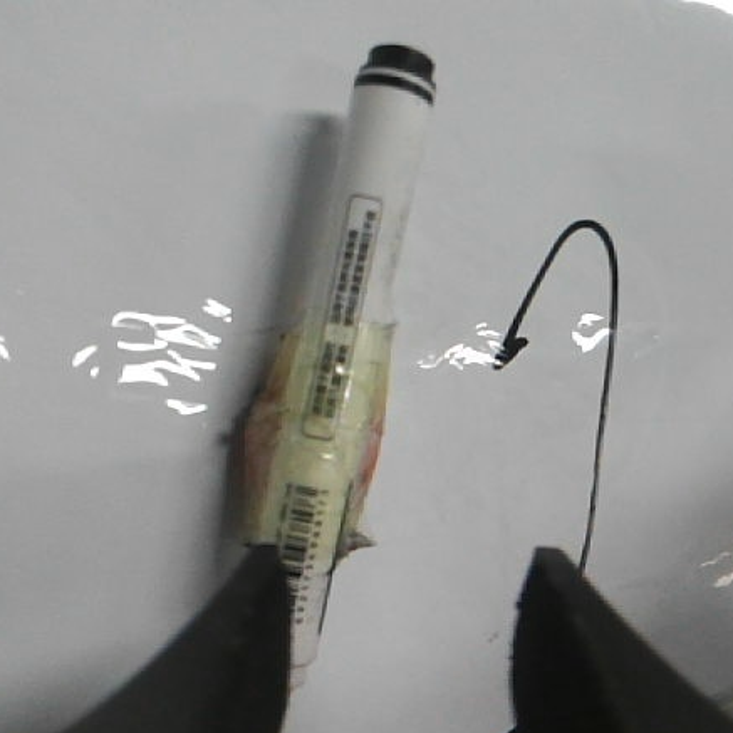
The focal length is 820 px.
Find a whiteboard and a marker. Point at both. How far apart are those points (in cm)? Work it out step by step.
Whiteboard: pixel (101, 168), depth ≈ 15.0 cm
Marker: pixel (314, 428), depth ≈ 15.1 cm
Gap across the image ≈ 6.1 cm
Depth gap = 15.1 - 15.0 = 0.1 cm
Distance = √(gap across the image² + depth gap²) = √(6.1² + 0.1²) = 6.1 cm
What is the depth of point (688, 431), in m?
0.245
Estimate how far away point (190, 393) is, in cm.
16.2
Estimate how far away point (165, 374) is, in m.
0.159
